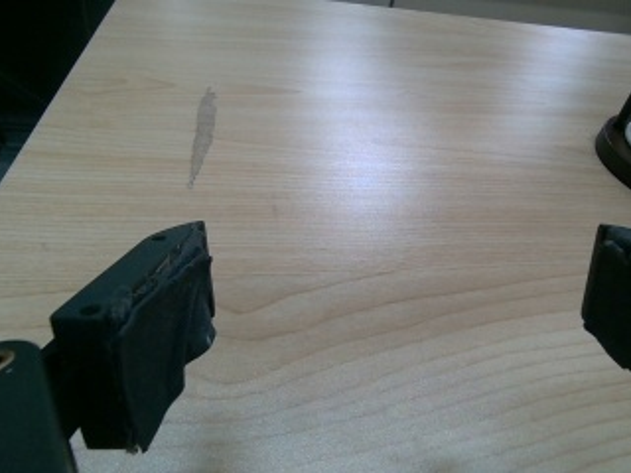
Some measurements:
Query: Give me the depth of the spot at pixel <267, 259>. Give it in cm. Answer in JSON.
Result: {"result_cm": 16.4}
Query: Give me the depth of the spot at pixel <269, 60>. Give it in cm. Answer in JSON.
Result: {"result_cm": 29.5}
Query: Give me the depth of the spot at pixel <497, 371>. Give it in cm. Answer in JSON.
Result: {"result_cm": 13.6}
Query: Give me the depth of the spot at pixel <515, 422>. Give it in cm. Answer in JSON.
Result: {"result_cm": 12.4}
